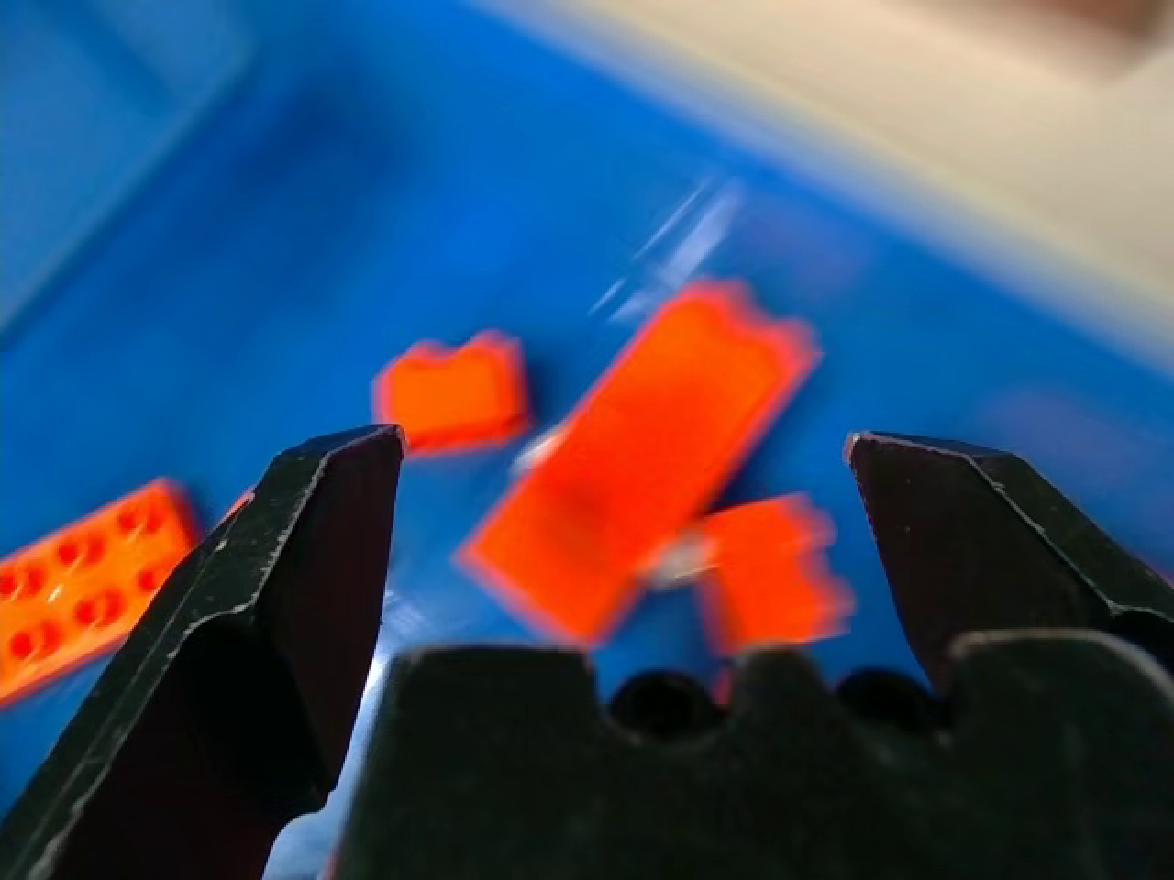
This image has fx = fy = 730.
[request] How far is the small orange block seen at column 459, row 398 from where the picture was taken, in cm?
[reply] approximately 15.3 centimetres
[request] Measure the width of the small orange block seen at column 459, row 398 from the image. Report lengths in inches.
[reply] approximately 0.9 inches
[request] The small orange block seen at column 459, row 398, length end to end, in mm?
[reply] approximately 33 millimetres
